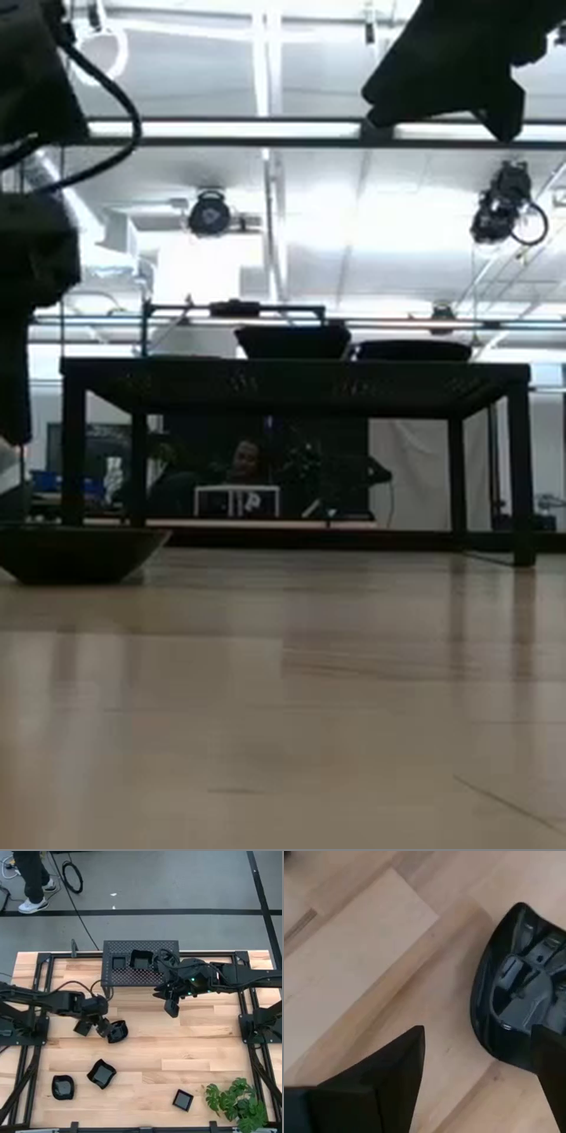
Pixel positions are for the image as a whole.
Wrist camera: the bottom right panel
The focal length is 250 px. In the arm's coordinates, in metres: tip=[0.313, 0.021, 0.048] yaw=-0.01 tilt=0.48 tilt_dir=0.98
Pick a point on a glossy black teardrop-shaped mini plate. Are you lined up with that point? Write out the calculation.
Glossy black teardrop-shaped mini plate: pixel (533, 1000)
Where the gripper would land: (449, 1027)
Gap right in the image ≈ 0.041 m
Gap up in the image ≈ 0.017 m
Image right, in the arm's axes = (cos(yaw), sin(yaw)) = (cos(-0.01), sin(-0.01)) = (1.000, -0.010)
Image up, in the arm's axes = (-sin(yaw), cos(yaw)) = (0.010, 1.000)
Move = gap right · image right + gap up · image up = 0.041 · (1.000, -0.010) + 0.017 · (0.010, 1.000) = (0.041, 0.017) m
New position = tip + move = (0.313, 0.021) + (0.041, 0.017) = (0.354, 0.038) m
Distance to move = √(0.041² + 0.017²) = 0.044 m
Lined up (within 0.02 m)? 0.044 ≥ 0.02, so no
